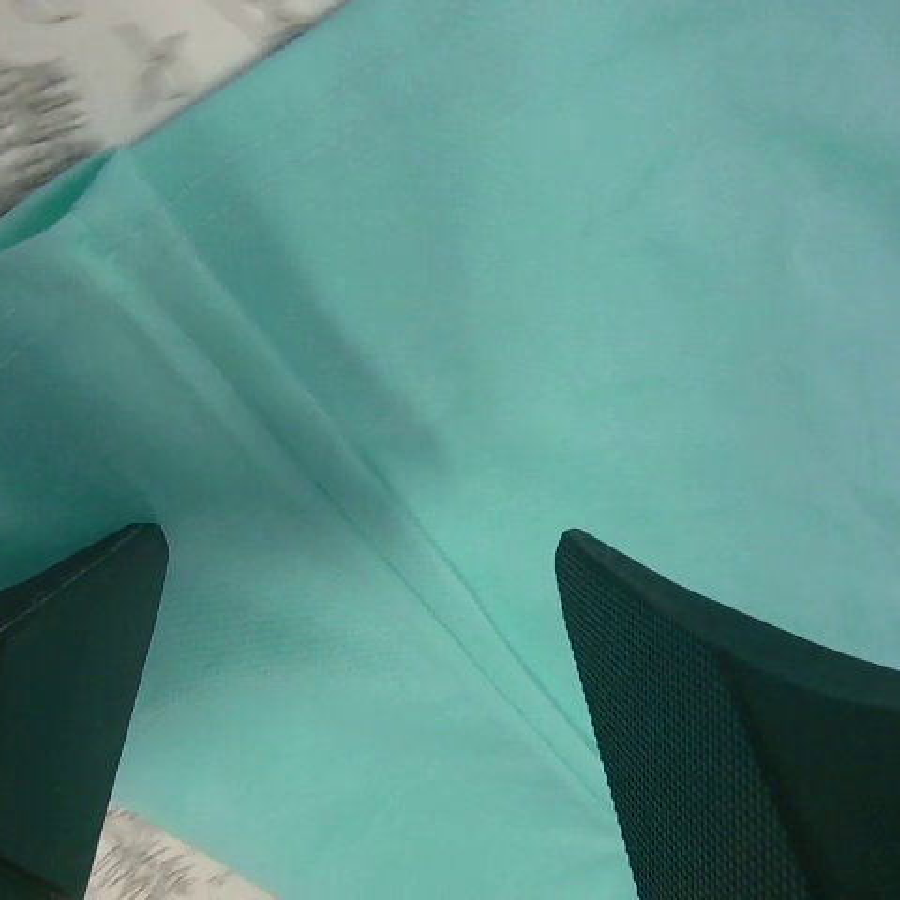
Tell me how much farther the gripper must advance to line up with the teal fabric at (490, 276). In centimetres, please. A rough figure will do. Format: JSON
Answer:
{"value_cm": 5}
If the gripper were to line up with the teal fabric, would it shift left or right? Format: JSON
Answer:
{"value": "right"}
